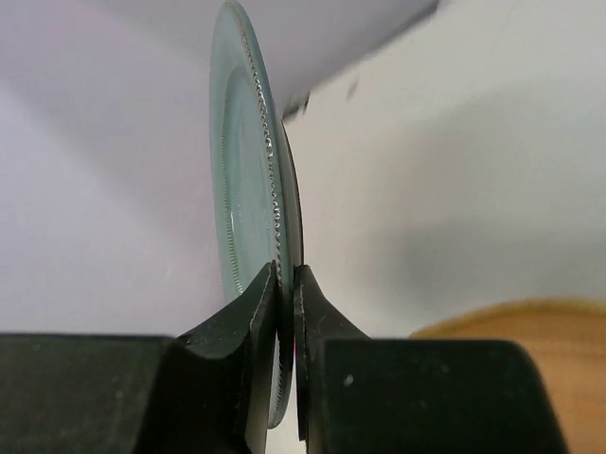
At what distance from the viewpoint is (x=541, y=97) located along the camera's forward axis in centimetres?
36.4

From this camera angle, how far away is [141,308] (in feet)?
2.423

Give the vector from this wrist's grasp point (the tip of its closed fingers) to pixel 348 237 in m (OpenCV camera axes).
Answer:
(0.074, -0.009, 0.402)

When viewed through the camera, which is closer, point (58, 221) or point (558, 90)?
point (558, 90)

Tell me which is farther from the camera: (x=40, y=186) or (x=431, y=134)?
(x=40, y=186)

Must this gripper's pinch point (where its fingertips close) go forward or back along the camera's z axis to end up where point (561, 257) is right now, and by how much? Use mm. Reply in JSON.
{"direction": "forward", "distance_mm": 156}

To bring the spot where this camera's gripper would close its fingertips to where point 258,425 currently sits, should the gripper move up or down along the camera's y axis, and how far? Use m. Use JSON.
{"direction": "down", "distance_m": 0.035}

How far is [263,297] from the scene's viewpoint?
107 mm

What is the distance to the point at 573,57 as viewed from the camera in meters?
0.350

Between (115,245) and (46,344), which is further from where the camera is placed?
(115,245)

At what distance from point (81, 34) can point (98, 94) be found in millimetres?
115

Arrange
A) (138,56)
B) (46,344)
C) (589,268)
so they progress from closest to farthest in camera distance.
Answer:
(46,344)
(589,268)
(138,56)

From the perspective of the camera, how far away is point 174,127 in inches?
31.35

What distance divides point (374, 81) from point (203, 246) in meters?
0.482

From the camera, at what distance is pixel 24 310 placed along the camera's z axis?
2.092ft

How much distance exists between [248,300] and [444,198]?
37.3 cm

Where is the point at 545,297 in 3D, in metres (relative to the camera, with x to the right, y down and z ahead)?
(0.203, 0.054, 0.306)

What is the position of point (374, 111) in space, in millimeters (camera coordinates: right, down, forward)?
(115, -196, 596)

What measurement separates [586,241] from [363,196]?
300mm

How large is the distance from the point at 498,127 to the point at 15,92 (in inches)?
30.60

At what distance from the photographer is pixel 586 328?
0.263 meters

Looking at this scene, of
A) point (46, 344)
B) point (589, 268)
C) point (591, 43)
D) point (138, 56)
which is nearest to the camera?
point (46, 344)

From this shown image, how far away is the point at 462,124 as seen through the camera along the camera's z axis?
0.437m

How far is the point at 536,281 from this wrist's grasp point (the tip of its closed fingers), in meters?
0.267

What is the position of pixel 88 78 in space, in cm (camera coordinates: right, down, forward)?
(-41.8, -30.1, 71.3)

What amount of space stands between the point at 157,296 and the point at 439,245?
57.8 cm

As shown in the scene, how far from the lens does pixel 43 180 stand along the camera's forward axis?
2.181 ft
